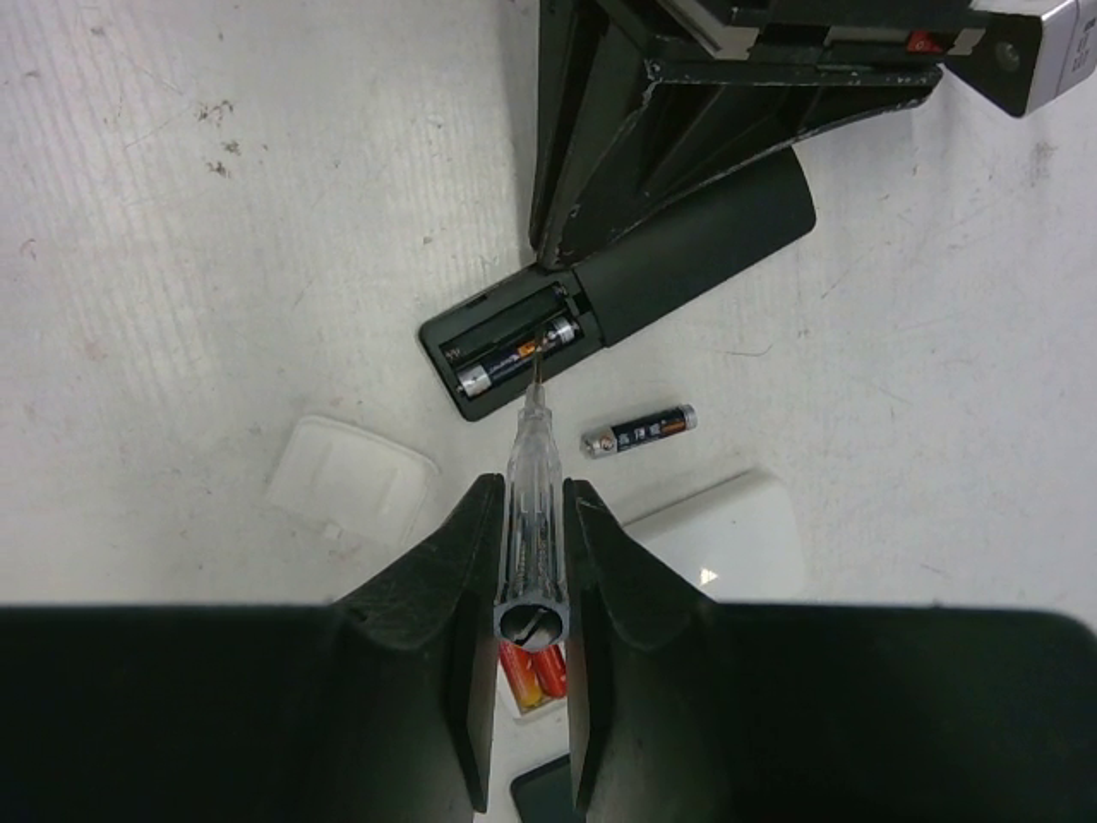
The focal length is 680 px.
(1) Would the robot find the frosted white square too wide for its fingers, which open to 2 centimeters?
Solution: Yes
(2) To drag the slim black plastic remote control across to the frosted white square, does it go up or down in the image?
Solution: Down
(3) Going by the photo, to move the frosted white square to where the slim black plastic remote control is, would you go right or left?
Solution: Right
